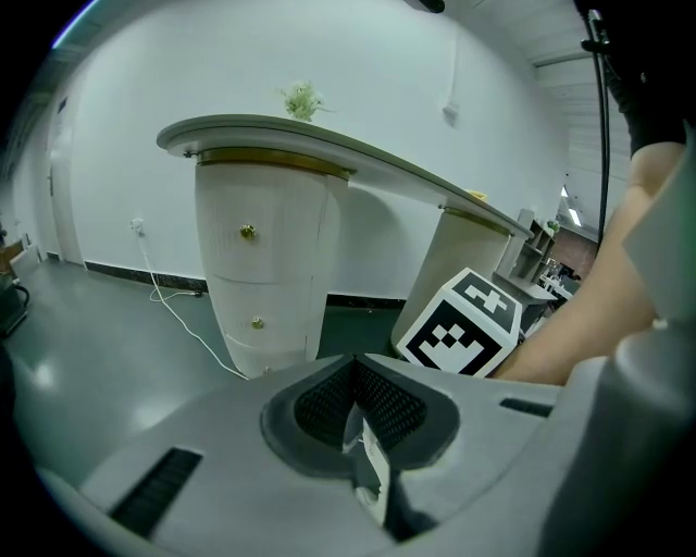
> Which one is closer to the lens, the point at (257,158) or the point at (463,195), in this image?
point at (257,158)
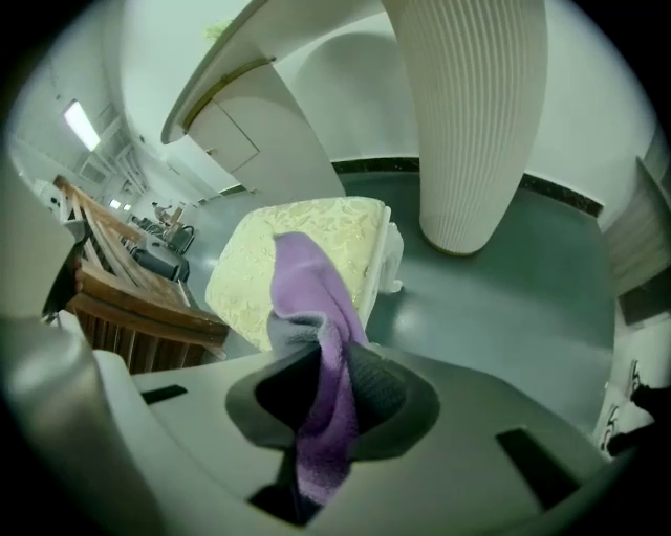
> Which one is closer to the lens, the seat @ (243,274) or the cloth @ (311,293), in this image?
cloth
